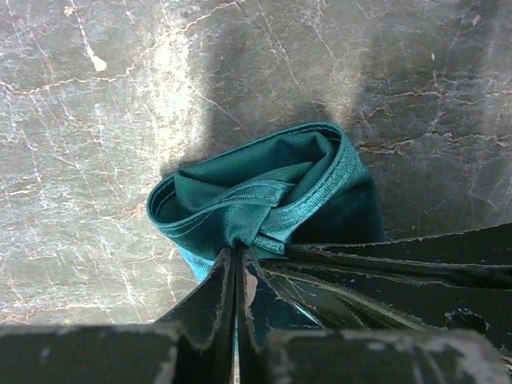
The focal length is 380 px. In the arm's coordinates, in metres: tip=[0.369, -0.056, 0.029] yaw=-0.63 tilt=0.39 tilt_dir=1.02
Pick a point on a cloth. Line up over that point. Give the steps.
Cloth: pixel (282, 191)
Going straight down, the gripper lands at: (237, 231)
Offset right in the image ≈ 0.016 m
Offset up in the image ≈ 0.032 m
Image right, in the arm's axes = (cos(yaw), sin(yaw)) = (cos(-0.63), sin(-0.63)) = (0.808, -0.589)
Image up, in the arm's axes = (-sin(yaw), cos(yaw)) = (0.589, 0.808)
Move = offset right · image right + offset up · image up = 0.016 · (0.808, -0.589) + 0.032 · (0.589, 0.808) = (0.032, 0.016) m
New position = tip + move = (0.369, -0.056) + (0.032, 0.016) = (0.401, -0.040) m
Distance to move = √(0.032² + 0.016²) = 0.036 m
Lined up already (within 0.02 m)? 0.036 ≥ 0.02, so no
